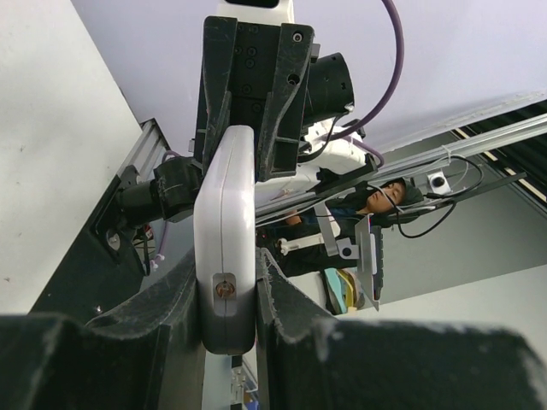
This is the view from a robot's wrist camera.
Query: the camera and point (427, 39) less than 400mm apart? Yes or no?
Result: no
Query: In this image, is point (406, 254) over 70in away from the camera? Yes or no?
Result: yes
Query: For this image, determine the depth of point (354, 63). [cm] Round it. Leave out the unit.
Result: 84
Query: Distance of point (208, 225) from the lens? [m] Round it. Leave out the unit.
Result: 0.10
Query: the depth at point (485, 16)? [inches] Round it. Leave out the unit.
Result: 32
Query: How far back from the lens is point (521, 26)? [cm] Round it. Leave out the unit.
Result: 85
